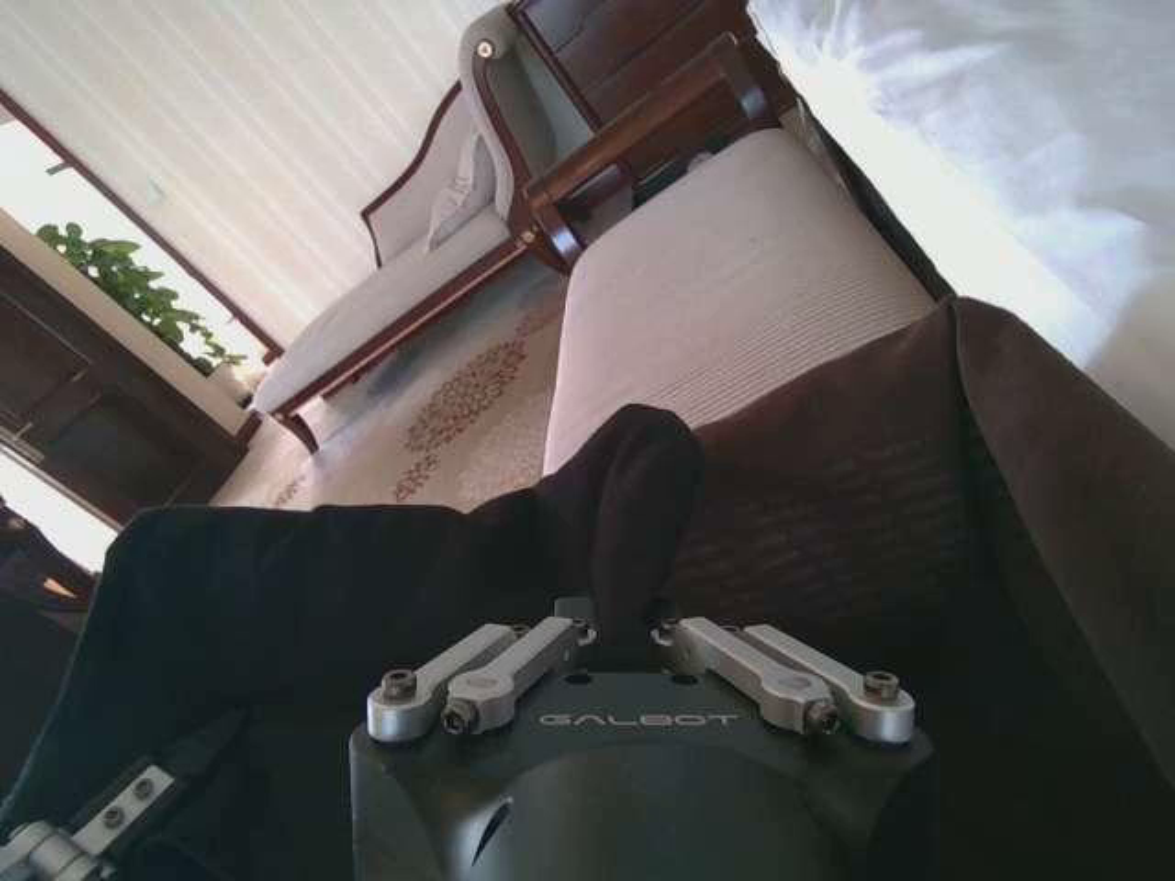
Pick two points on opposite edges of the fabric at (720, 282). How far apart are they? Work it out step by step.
Physical span ≈ 46.5 cm
Endpoints: (558, 365), (858, 213)
Span in pixels = √((858 - 558)² + (365 - 213)²) = 336 px
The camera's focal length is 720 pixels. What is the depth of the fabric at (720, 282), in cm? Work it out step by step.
Depth = focal length × physical span / span in pixels = 720 × 46.5 / 336 = 99.6 cm
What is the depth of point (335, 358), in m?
3.075
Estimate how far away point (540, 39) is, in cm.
256.7
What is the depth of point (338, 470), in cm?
297.3
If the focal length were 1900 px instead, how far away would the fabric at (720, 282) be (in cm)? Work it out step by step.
Depth = focal length × physical span / span in pixels = 1900 × 46.5 / 336 = 262.9 cm
